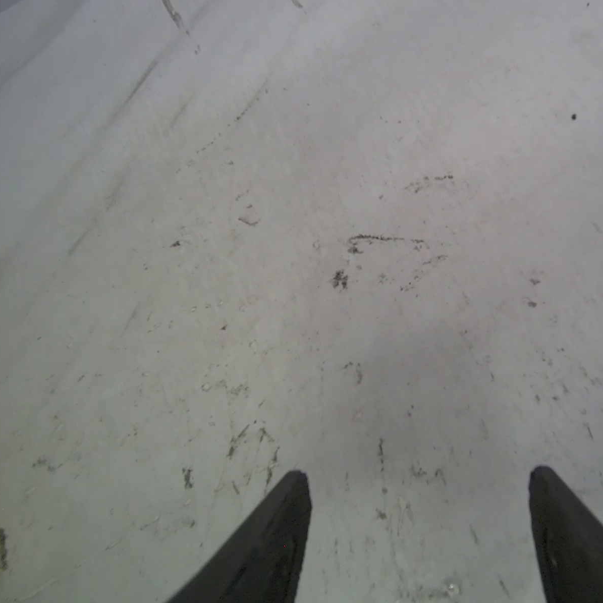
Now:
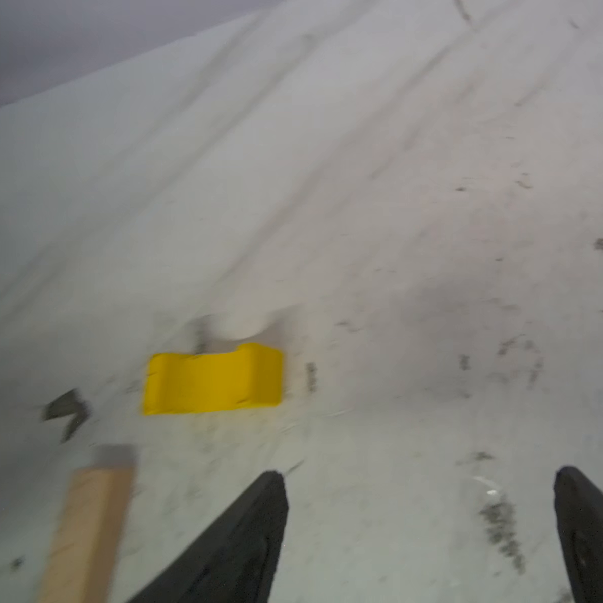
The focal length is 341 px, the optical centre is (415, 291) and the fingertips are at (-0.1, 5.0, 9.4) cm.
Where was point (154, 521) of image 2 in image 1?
out of view
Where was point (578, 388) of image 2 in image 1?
[321, 477]
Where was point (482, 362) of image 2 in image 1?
[208, 472]
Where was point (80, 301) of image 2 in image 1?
out of view
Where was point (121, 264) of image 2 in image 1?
out of view
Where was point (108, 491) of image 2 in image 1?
out of view
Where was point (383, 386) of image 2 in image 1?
[92, 537]
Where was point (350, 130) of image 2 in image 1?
[43, 194]
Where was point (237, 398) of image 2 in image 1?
out of view
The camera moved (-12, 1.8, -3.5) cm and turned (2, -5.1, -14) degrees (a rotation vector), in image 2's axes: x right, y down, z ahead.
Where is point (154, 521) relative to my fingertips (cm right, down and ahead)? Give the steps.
In image 1: out of view, so can't triangulate
Depth ≈ 17.9 cm
Right of the camera ≈ -13.7 cm
Down from the camera ≈ 11.3 cm
From the fingertips = (right, down, depth) - fingertips = (-13.7, 11.3, 17.9) - (-0.1, 5.0, 9.4) = (-13.6, 6.3, 8.5) cm
Between the fingers? no
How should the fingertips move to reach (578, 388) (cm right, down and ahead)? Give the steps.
In image 1: (321, 477)
Lens distortion: small
With the camera's turn undone = (321, 477) rotated by (-2, 5.1, 14) degrees = (308, 463)
Shift in x = 308 - 578 = -270 px
Pixels from centre = 308 - 415 = -107 px
Depth = (focal length * move right - pixels from centre * move ahead) / shift = (341 * (-12) - (-107) * (-3.5)) / (-270) = (-4092 - 374.5) / (-270) = -4466.5 / (-270) = 16.5 cm
Right of the camera ≈ 7.9 cm
Down from the camera ≈ 4.4 cm
From the fingertips = (right, down, depth) - fingertips = (7.9, 4.4, 16.5) - (-0.1, 5.0, 9.4) = (8.0, -0.6, 7.1) cm
Between the fingers? no
